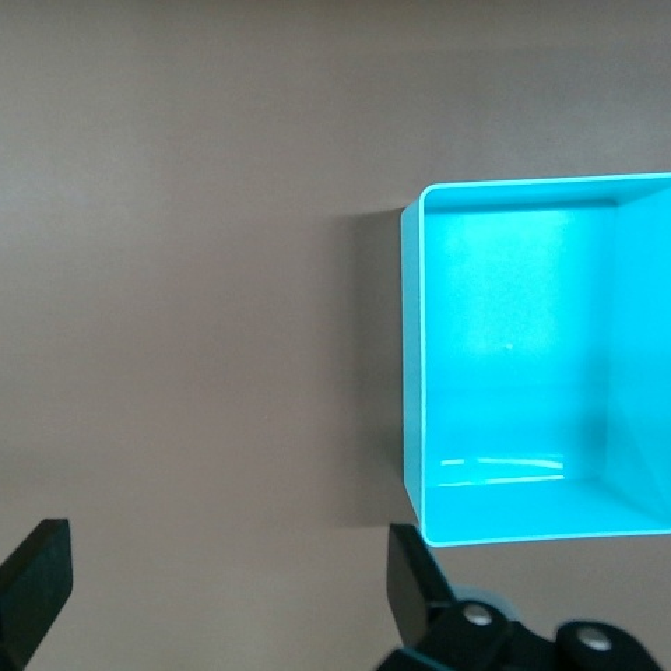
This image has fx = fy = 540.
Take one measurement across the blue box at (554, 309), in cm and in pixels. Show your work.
Physical size ≈ 31.8 cm
Edge pixels: (553, 179), (558, 537)
Apparent size = √((558 - 553)² + (537 - 179)²) = 358 px
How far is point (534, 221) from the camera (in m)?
0.543
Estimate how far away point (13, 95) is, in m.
0.520
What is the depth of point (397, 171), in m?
0.535
